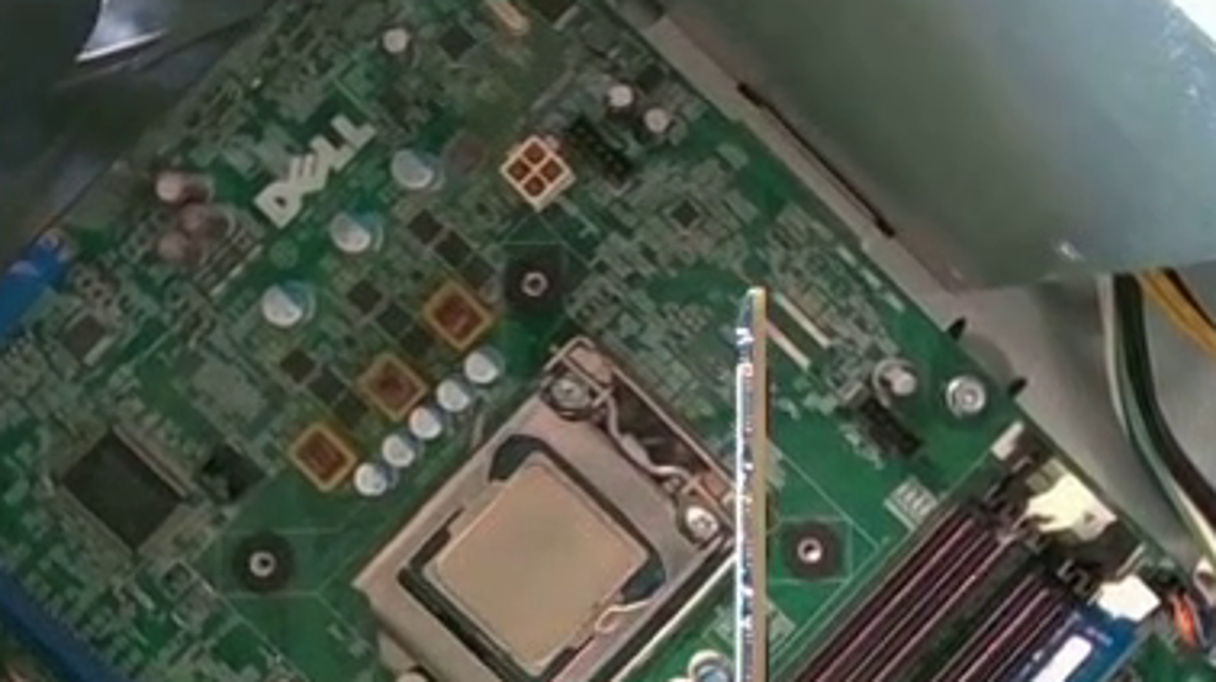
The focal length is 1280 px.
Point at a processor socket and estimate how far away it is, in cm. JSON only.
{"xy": [574, 529], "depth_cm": 24.5}
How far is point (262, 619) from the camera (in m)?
0.247
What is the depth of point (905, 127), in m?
0.204
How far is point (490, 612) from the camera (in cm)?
24.4
